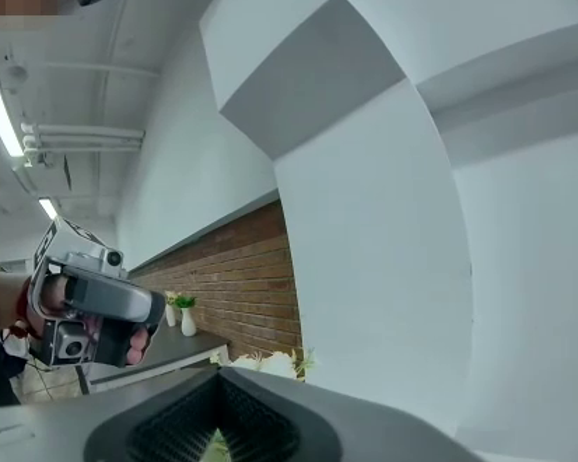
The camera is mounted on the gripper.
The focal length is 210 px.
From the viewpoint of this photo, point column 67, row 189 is 7.1 ft away.
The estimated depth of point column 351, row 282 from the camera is 1.3 ft.
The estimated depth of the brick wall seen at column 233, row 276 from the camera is 3.3 ft.
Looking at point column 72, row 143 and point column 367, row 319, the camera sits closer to point column 367, row 319.
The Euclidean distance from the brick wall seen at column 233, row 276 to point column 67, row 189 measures 11.3 ft.
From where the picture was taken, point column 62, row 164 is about 5.6 ft away.
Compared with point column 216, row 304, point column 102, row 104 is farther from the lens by 1.1 ft.
